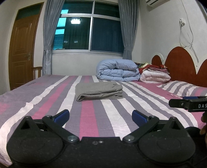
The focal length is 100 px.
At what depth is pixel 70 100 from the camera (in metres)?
0.487

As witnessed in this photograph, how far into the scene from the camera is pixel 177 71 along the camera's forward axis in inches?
40.65

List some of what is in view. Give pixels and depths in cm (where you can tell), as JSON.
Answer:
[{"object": "wooden door", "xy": [22, 52]}, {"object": "headboard", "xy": [181, 62], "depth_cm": 94.8}, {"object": "striped pillow", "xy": [183, 88], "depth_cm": 66.9}, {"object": "striped bed", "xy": [52, 98], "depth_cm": 49.1}, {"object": "curtained window", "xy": [89, 28]}, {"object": "rolled light-blue duvet", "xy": [118, 71], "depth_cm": 111.8}]

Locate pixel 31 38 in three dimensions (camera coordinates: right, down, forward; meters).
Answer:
(-1.514, -1.067, 1.444)

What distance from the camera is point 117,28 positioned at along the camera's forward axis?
189.7 cm

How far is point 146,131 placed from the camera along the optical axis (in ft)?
0.217

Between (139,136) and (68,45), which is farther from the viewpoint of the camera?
(68,45)

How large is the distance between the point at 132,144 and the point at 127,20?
235.8 cm

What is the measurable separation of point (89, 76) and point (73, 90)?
0.780m

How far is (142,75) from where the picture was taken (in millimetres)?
1139

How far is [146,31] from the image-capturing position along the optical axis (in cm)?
173.0

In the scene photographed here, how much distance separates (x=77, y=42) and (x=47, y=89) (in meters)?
1.508

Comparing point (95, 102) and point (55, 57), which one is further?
point (55, 57)

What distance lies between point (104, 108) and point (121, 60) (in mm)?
851

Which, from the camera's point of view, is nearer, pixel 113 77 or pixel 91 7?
pixel 113 77

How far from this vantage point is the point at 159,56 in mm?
1412

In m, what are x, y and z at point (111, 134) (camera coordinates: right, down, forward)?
(0.026, 0.133, 0.253)

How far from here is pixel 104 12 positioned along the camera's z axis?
1730mm
